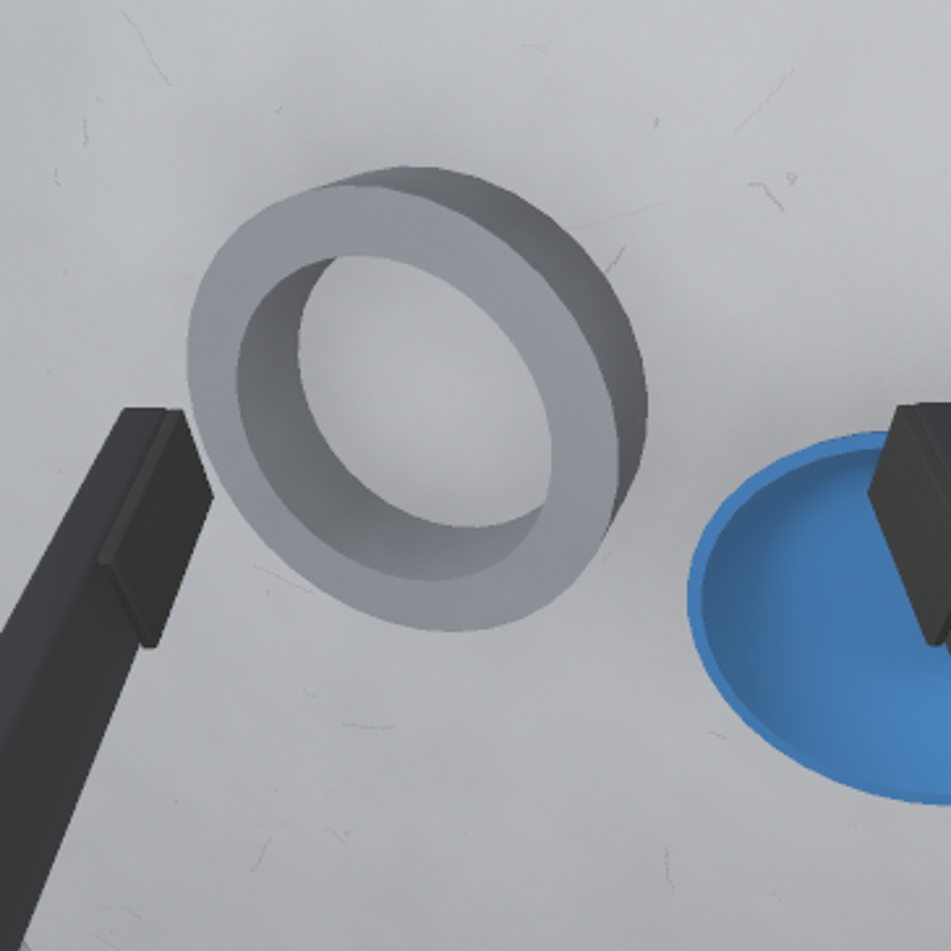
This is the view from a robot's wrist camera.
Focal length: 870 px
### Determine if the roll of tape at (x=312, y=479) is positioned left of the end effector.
yes

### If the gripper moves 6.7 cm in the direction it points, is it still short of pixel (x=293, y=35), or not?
yes

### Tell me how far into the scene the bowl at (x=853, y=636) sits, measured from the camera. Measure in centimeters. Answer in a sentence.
The depth of the bowl at (x=853, y=636) is 18.8 cm.

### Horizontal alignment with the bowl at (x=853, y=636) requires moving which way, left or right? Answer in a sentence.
Compared with the jaws, the bowl at (x=853, y=636) is off to the right.

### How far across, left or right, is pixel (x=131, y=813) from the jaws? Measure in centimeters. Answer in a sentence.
The side-to-side move that centers the gripper on pixel (x=131, y=813) is 15.1 cm left.

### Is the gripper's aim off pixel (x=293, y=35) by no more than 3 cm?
no

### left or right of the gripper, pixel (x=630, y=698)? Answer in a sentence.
Relative to the end effector, pixel (x=630, y=698) falls on the right.

